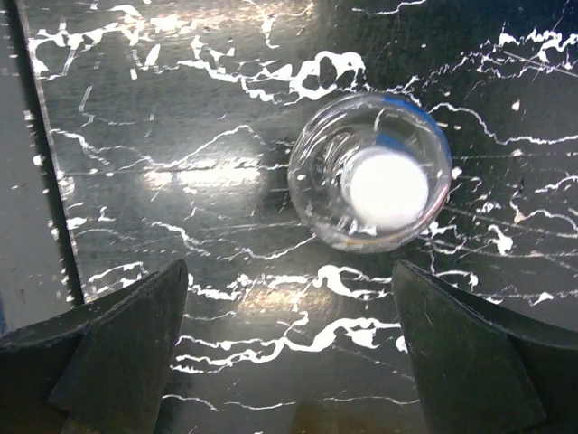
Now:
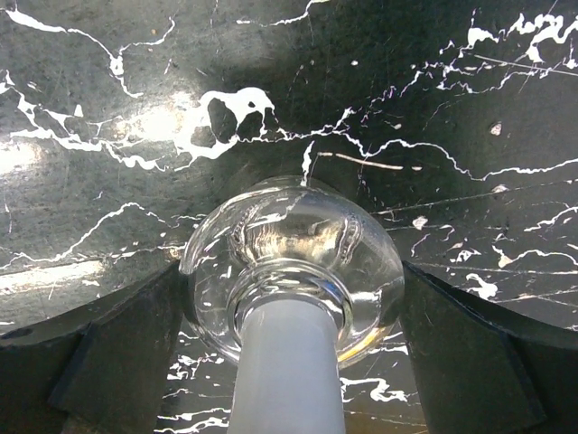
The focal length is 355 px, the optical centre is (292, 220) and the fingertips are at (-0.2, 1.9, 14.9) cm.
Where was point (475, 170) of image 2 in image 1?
[499, 135]
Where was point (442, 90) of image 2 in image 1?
[480, 72]
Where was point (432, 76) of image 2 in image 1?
[474, 61]
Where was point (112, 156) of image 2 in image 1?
[242, 88]
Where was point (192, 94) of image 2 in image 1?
[311, 51]
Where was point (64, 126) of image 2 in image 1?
[217, 61]
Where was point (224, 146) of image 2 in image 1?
[324, 91]
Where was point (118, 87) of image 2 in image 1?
[263, 40]
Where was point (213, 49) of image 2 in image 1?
[333, 23]
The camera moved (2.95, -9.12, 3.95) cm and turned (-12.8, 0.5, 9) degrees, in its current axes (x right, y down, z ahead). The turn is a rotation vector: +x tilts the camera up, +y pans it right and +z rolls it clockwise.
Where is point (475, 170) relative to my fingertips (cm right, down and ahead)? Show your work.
Match in image 1: (499, 135)
Lens distortion: small
With the camera's turn undone = (499, 135) rotated by (12.8, -0.5, -9) degrees = (491, 10)
Disparity in y = 10 - 170 = -160 px
Pixels from centre = 10 - 220 = -210 px
Depth = (focal length * move down - pixels from centre * move ahead) / disparity = (355 * (-9.12) - (-210) * 3.95) / (-160) = (-3237.6 - (-829.5)) / (-160) = -2408.1 / (-160) = 15.1 cm
Right of the camera = (x - centre x) * depth / focal length = (475 - 292) * 15.1 / 355 = 7.8 cm
Down from the camera = (y - centre y) * depth / focal length = (170 - 220) * 15.1 / 355 = -2.1 cm
From the fingertips = (right, down, depth) - fingertips = (7.8, -2.1, 15.1) - (-0.2, 1.9, 14.9) = (8.0, -4.0, 0.2) cm
Between the fingers? no
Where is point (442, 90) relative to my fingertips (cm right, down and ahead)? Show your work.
Match in image 1: (480, 72)
Lens distortion: small
With the camera's turn undone = (480, 72) rotated by (12.8, -0.5, -9) degrees = (467, -65)
Disparity in y = -65 - 90 = -155 px
Pixels from centre = -65 - 220 = -285 px
Depth = (focal length * move down - pixels from centre * move ahead) / disparity = (355 * (-9.12) - (-285) * 3.95) / (-155) = (-3237.6 - (-1125.75)) / (-155) = -2111.85 / (-155) = 13.6 cm
Right of the camera = (x - centre x) * depth / focal length = (442 - 292) * 13.6 / 355 = 5.7 cm
Down from the camera = (y - centre y) * depth / focal length = (90 - 220) * 13.6 / 355 = -5.0 cm
From the fingertips = (right, down, depth) - fingertips = (5.7, -5.0, 13.6) - (-0.2, 1.9, 14.9) = (5.9, -6.9, -1.3) cm
Between the fingers? no
